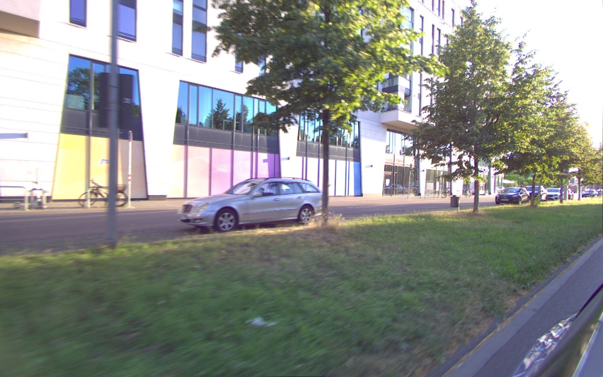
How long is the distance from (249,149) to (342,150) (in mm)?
9665

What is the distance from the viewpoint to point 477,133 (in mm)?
12465

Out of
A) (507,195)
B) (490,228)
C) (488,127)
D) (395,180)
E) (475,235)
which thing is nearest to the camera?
(475,235)

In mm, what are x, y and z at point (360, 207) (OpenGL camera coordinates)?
(3551, -1251, -17599)

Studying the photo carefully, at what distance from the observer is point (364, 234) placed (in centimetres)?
758

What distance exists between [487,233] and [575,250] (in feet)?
6.40

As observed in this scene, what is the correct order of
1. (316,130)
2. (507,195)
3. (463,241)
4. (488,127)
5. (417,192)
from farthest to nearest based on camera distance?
(417,192)
(507,195)
(488,127)
(463,241)
(316,130)

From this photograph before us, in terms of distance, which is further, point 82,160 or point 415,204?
point 415,204

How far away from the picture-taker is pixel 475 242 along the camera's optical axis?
23.9ft

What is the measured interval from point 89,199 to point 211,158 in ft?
26.4

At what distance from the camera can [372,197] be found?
27.2m

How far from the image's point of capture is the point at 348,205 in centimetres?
1857

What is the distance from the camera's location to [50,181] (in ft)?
47.7

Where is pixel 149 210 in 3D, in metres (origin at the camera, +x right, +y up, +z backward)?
(-6.13, -1.02, -12.86)

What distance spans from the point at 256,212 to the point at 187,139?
472 inches

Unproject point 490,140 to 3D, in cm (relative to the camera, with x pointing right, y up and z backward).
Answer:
(772, 170, -1247)

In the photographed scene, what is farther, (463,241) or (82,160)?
(82,160)

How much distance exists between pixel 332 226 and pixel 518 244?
423 centimetres

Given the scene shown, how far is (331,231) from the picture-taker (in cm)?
759

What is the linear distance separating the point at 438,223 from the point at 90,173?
16096 millimetres

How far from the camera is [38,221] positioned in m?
9.40

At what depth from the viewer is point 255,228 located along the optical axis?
8950 mm

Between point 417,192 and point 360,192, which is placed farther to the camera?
point 417,192
